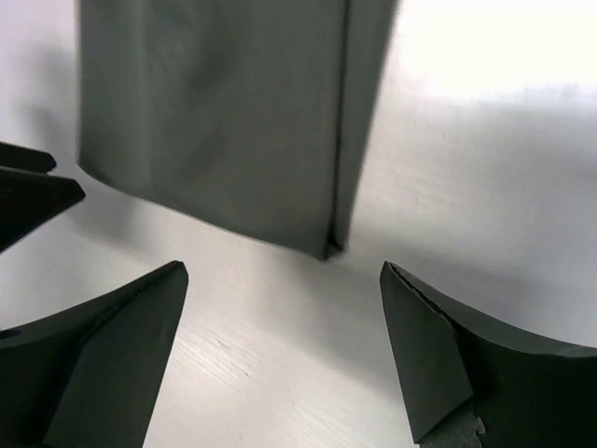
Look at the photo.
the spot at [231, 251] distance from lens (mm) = 231
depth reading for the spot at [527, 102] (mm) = 132
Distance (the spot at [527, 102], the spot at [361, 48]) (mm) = 69
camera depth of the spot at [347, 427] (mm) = 218
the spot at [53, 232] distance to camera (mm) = 350
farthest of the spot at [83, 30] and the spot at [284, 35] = spot at [83, 30]
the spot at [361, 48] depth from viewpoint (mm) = 157
